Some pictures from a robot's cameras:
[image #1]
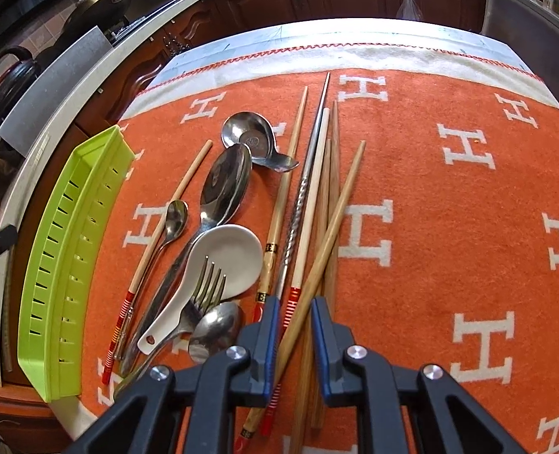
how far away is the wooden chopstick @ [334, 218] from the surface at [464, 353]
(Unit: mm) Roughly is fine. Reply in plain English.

~112 millimetres

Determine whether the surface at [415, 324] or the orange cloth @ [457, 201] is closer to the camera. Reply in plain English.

The surface at [415, 324] is closer.

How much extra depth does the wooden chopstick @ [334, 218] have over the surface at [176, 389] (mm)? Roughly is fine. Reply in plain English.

Depth difference is 82 millimetres.

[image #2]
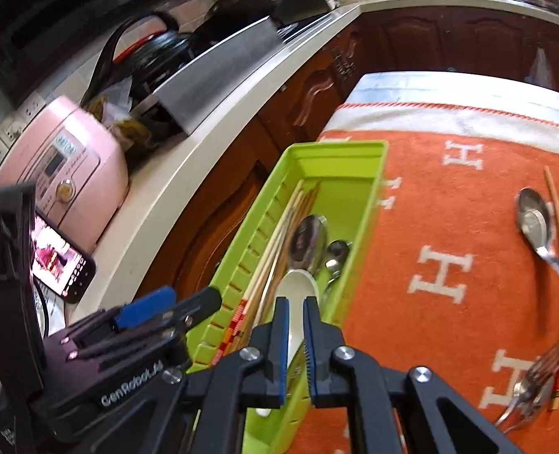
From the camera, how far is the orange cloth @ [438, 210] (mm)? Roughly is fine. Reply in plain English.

Roughly 200 millimetres.

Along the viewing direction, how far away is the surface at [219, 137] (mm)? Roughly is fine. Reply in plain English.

Somewhere near 317 millimetres.

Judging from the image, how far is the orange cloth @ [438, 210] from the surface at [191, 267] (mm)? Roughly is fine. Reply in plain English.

316 millimetres or so.

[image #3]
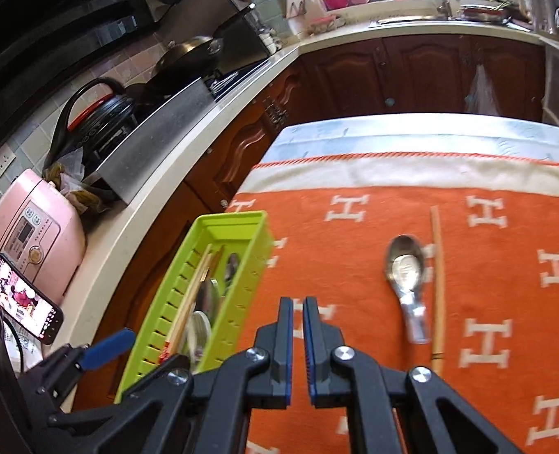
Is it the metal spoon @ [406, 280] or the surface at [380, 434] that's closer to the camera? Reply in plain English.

It's the surface at [380, 434].

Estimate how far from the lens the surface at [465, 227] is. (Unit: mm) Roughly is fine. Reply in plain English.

215 millimetres.

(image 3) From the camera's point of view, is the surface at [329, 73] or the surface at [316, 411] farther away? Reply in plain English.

The surface at [329, 73] is further.

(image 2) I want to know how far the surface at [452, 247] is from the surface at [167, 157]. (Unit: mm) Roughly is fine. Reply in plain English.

That's roughly 370 millimetres.

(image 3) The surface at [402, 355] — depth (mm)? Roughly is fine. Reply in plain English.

Close to 172 millimetres.

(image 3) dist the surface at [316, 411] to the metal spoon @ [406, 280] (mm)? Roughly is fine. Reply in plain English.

My estimate is 145 millimetres.

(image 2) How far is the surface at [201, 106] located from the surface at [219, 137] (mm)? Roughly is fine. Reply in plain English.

It comes to 81 millimetres.

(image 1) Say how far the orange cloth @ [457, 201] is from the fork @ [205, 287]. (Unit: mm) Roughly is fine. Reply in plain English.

171 millimetres

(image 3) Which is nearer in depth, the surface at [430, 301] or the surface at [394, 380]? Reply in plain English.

The surface at [394, 380] is closer to the camera.

